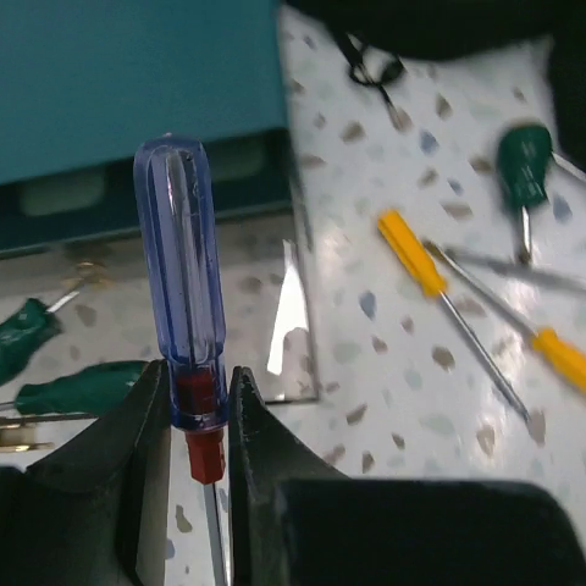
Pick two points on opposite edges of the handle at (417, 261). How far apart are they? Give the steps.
True size ~ 7.2 cm
Endpoints: (383, 213), (440, 293)
Size in the image = sqrt((440 - 383)**2 + (293 - 213)**2) = 98 px
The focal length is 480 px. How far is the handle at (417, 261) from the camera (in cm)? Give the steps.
Depth = focal length * true size / size in the image = 480 * 7.2 / 98 = 35.3 cm
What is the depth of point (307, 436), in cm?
33.4
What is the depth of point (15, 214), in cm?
33.3
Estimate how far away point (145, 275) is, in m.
0.394
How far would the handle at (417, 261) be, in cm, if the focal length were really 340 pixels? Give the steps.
Depth = focal length * true size / size in the image = 340 * 7.2 / 98 = 25.0 cm
